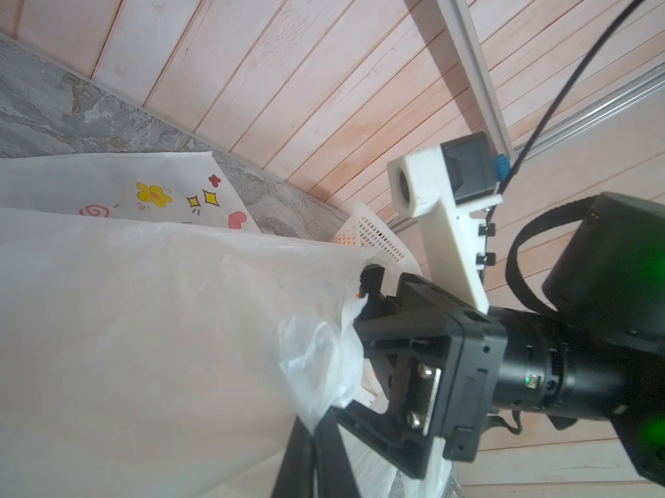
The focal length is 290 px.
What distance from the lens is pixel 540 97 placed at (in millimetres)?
623

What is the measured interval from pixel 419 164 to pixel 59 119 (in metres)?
0.379

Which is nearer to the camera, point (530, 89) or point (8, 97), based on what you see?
point (8, 97)

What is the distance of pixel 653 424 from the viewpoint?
13.9 centimetres

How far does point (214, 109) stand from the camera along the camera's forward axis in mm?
453

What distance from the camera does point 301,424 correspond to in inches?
3.20

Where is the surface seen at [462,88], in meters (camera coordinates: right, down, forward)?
(0.242, -0.283, 0.561)

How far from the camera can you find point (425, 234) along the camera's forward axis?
156 mm

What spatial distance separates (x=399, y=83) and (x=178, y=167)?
38.6 cm

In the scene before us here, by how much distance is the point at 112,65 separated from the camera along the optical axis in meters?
0.360

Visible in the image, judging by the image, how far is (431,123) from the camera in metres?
0.614

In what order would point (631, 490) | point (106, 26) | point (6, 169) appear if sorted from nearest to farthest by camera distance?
point (6, 169)
point (106, 26)
point (631, 490)

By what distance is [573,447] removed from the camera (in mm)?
600

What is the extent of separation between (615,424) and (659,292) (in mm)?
71

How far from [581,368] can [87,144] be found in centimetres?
45.6

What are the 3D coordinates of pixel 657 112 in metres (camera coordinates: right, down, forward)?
(0.658, -0.260, 0.625)

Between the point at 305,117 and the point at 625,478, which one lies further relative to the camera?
the point at 625,478

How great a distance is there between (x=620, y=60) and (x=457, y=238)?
2.440ft

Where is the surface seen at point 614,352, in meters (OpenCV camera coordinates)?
(0.142, 0.049, 0.153)

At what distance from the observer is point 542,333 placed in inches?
6.30

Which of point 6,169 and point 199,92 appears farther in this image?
point 199,92

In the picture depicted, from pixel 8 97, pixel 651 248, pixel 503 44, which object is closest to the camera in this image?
pixel 651 248

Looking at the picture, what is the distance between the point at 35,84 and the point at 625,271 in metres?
0.499
